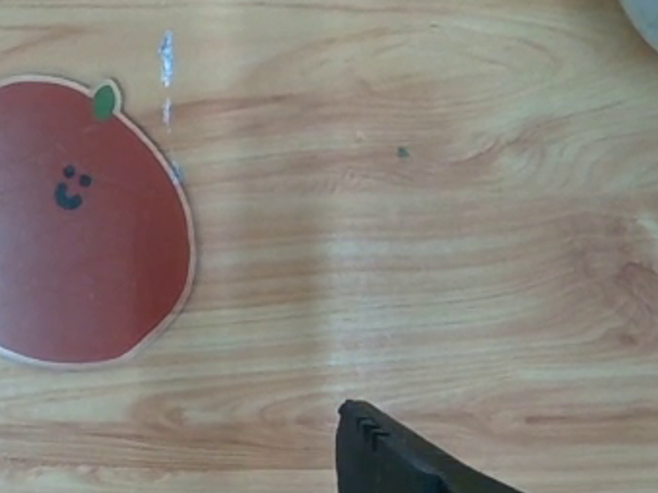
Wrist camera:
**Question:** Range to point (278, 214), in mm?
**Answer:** about 245 mm

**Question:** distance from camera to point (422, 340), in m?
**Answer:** about 0.254 m

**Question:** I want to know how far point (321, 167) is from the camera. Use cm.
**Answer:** about 24.6 cm

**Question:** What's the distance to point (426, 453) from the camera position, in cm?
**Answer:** about 11.8 cm

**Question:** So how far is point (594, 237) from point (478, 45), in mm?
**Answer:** about 64 mm

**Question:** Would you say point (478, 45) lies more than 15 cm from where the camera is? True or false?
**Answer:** true

